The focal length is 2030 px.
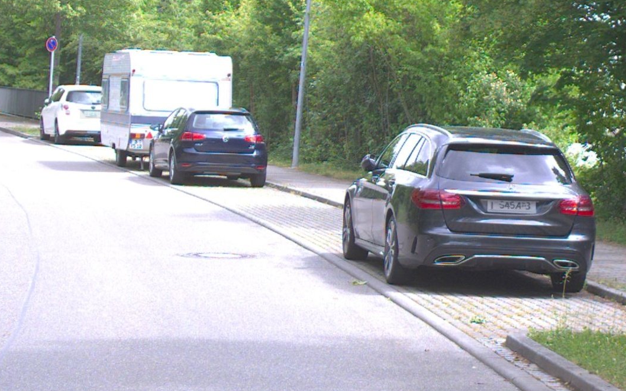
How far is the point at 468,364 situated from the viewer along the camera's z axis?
512 inches

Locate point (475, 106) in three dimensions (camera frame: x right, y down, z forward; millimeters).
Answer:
(2911, -1593, 36323)

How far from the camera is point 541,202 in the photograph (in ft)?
57.4

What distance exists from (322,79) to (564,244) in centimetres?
2743

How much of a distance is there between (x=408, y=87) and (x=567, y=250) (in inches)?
949

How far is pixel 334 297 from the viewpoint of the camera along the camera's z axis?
17409 millimetres

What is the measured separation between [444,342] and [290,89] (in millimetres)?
37227

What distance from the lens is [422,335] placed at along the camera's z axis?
14.6 m

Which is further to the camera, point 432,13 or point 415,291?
point 432,13

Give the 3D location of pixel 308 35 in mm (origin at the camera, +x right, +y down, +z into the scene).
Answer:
(-100, -3797, 48365)

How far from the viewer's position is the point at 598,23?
2870cm

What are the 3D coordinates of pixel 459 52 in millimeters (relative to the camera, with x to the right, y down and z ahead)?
(2628, -2551, 36365)

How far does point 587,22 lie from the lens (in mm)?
26461

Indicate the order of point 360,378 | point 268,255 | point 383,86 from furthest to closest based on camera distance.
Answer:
point 383,86 → point 268,255 → point 360,378

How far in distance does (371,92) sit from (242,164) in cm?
804

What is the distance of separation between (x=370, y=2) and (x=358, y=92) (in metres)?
6.64

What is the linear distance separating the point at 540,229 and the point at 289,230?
8.54 meters

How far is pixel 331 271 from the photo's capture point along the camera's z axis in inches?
790

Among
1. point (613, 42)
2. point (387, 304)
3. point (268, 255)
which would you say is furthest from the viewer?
point (613, 42)

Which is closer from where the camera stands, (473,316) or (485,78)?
(473,316)

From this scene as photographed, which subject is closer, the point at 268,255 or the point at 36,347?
the point at 36,347

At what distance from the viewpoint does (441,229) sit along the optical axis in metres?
17.5

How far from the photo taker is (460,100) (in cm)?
3704
